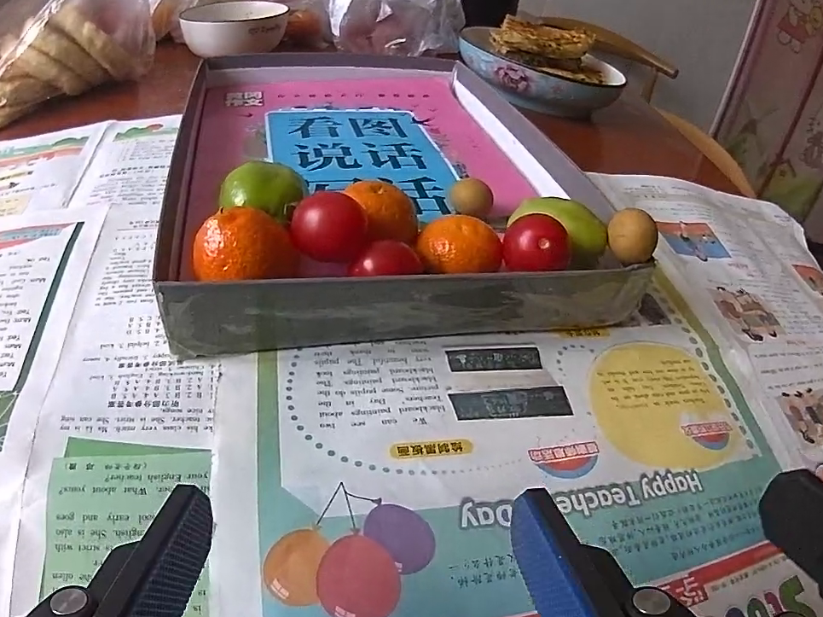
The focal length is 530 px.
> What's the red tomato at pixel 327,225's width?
I'd put it at 3.0 cm.
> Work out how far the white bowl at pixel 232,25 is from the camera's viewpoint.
Estimated at 41.4 cm.
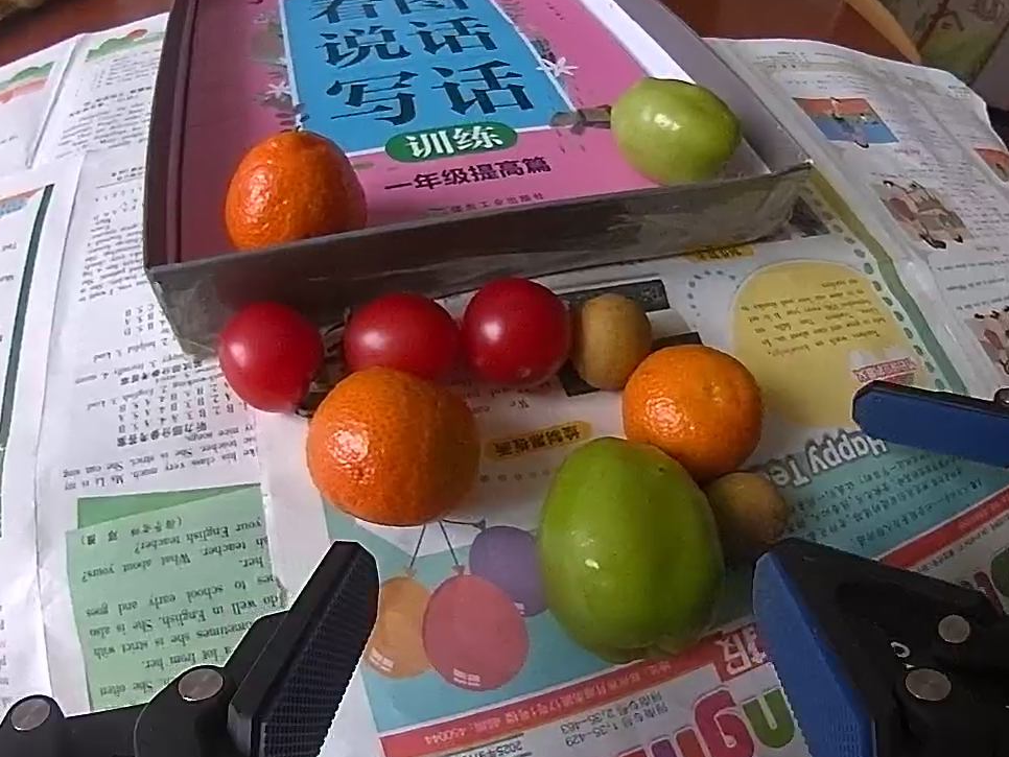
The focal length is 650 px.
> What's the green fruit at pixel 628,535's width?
I'd put it at 4.0 cm.
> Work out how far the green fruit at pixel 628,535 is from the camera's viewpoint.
Estimated at 13.3 cm.
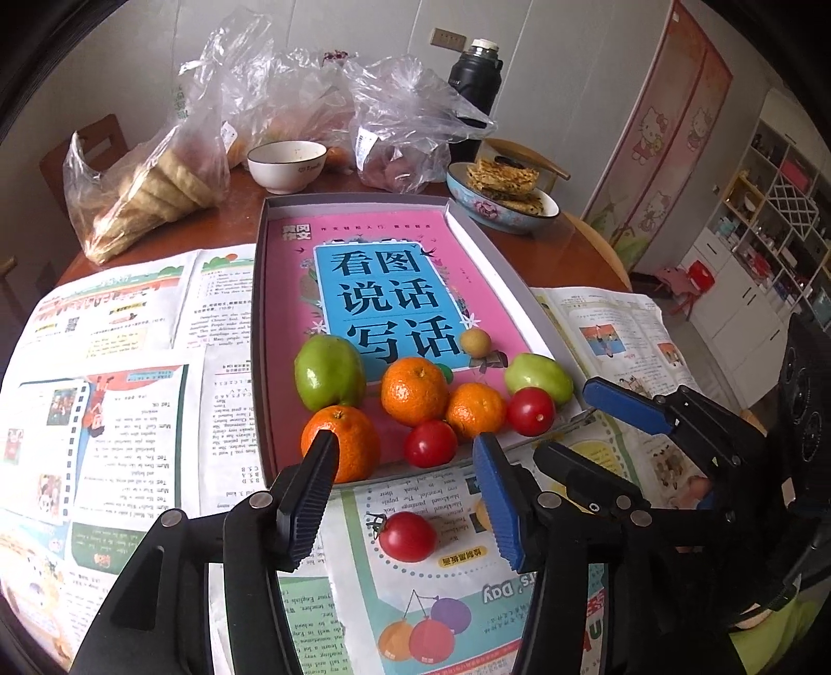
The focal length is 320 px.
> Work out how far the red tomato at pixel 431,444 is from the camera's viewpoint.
Estimated at 16.6 cm.
